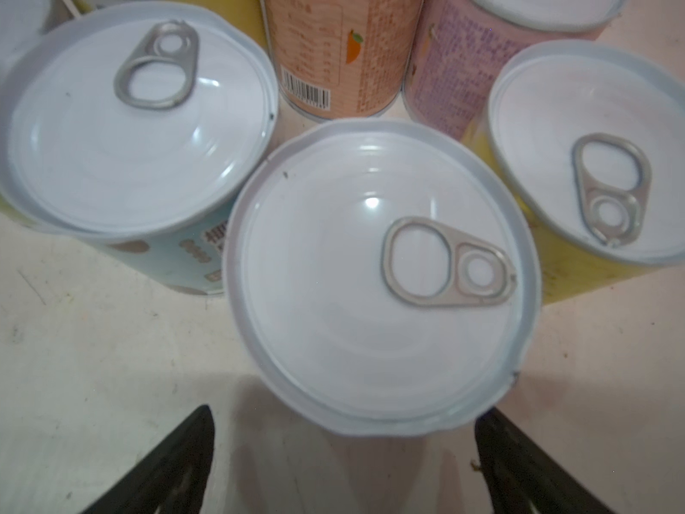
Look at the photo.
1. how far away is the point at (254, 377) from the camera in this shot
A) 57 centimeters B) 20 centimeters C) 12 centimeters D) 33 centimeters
C
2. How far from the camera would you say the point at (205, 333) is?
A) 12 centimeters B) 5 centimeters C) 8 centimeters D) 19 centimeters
A
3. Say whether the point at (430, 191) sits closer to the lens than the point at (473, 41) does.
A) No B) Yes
B
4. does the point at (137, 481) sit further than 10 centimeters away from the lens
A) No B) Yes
A
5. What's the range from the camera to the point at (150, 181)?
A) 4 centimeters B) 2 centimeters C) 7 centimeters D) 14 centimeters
C
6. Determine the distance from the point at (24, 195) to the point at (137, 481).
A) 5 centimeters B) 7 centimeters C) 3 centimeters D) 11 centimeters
B
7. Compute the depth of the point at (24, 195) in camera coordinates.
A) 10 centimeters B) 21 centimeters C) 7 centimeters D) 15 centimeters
C
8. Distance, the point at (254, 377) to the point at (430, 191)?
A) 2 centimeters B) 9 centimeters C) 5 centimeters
B
